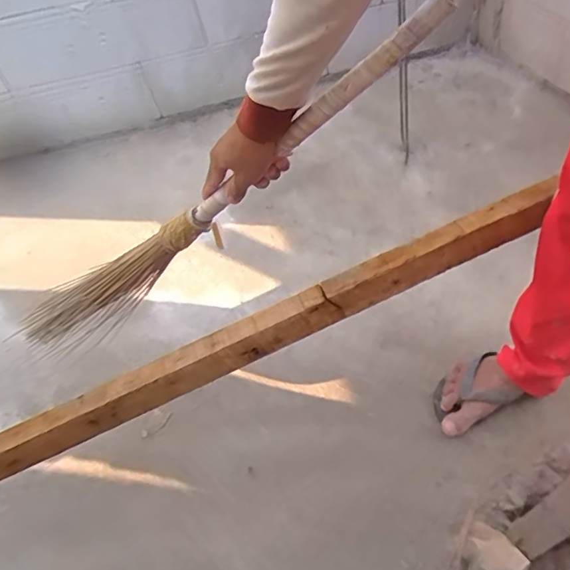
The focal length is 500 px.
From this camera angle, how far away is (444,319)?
1.012 meters

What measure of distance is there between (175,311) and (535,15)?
1.351 m

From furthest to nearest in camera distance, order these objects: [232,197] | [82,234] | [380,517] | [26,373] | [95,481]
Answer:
[82,234] → [26,373] → [95,481] → [380,517] → [232,197]

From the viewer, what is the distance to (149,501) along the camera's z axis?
2.937 ft

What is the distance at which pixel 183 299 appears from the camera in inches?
45.35

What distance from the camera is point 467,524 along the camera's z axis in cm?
73.3

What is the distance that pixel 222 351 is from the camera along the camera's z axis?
71.9 cm

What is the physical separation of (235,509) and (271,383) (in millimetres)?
212

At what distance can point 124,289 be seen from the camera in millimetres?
820

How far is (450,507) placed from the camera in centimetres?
78.1

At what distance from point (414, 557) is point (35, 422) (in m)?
0.566

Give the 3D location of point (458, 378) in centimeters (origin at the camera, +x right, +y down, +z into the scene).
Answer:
(30.7, 16.2, 87.4)

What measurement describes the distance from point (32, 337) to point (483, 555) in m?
0.804

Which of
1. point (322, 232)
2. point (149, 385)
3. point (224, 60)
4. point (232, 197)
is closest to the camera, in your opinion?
point (232, 197)

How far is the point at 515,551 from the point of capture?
2.263ft

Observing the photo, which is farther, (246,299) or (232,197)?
(246,299)

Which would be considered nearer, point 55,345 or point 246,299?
point 55,345

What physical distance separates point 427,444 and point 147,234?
0.875m

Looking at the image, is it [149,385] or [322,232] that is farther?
[322,232]

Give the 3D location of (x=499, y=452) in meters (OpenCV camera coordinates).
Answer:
(0.344, 0.266, 0.799)

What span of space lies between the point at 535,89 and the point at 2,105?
1.622 meters

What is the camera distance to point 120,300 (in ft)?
2.811

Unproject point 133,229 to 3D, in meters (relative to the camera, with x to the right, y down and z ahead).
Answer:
(-0.387, -0.150, 1.354)
